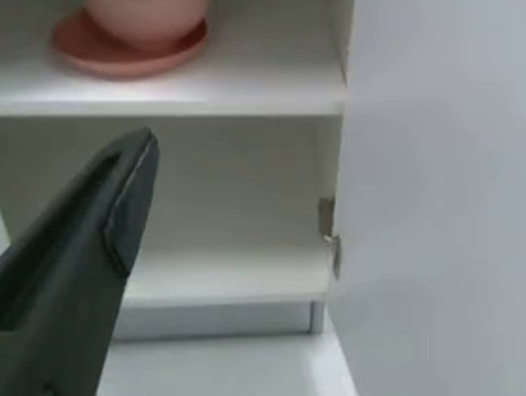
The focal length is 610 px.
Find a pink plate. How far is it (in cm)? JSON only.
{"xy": [127, 49], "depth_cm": 62.5}
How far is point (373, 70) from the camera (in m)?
0.530
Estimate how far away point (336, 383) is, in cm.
78.9
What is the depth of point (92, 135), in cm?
90.7
